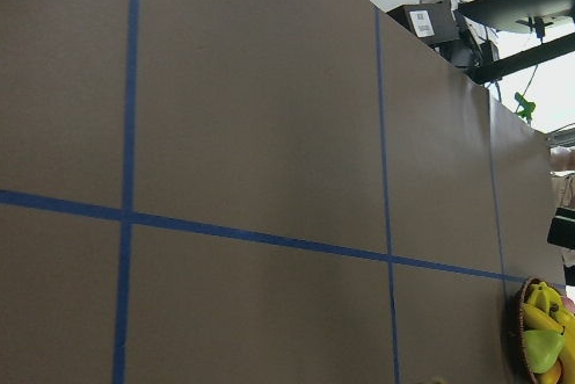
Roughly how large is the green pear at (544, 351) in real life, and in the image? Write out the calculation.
Real size ≈ 7.1 cm
Endpoints: (544, 330), (544, 371)
Size in the image = 371 - 330 = 41 px
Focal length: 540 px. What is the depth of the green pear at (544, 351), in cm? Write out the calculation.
Depth = focal length * real size / size in the image = 540 * 7.1 / 41 = 93.5 cm
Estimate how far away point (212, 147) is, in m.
0.51
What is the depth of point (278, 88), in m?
0.59
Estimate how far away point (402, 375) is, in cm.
67.7
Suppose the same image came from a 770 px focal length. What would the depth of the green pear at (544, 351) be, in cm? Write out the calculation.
Depth = focal length * real size / size in the image = 770 * 7.1 / 41 = 133.3 cm
